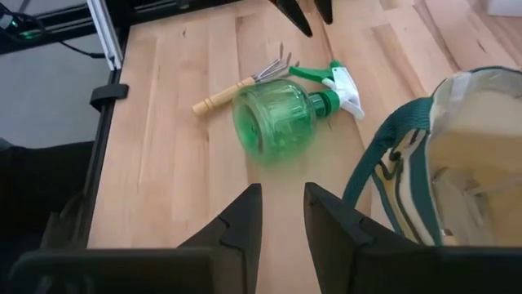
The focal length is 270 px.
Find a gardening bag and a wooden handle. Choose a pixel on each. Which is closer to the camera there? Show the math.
Gardening bag: at (439, 164), depth: about 25.6 cm
Wooden handle: at (223, 96), depth: about 35.4 cm
Depths: 25.6 < 35.4
Closer to the camera: gardening bag
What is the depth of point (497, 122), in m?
0.178
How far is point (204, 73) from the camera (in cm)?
40.2
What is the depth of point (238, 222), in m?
0.070
